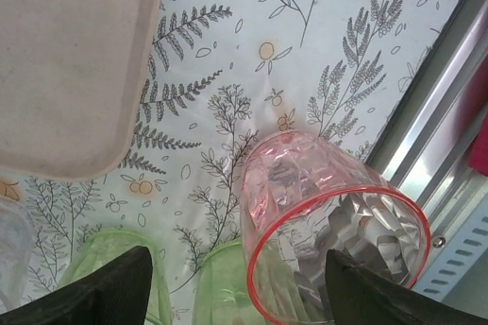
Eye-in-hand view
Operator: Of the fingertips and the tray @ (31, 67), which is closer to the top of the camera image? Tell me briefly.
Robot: The tray @ (31, 67) is closer to the top edge than the fingertips.
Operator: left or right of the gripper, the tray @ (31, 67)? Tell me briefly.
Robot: The tray @ (31, 67) lies to the gripper's left.
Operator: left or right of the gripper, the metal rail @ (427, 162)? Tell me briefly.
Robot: The metal rail @ (427, 162) lies to the gripper's right.
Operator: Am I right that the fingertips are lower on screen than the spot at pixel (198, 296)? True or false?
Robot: False.
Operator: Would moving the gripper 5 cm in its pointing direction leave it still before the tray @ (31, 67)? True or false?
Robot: True.
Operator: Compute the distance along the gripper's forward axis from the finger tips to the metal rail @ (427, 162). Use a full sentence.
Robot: Measured along the approach axis, the fingertips are short of the metal rail @ (427, 162) by 10.5 cm.
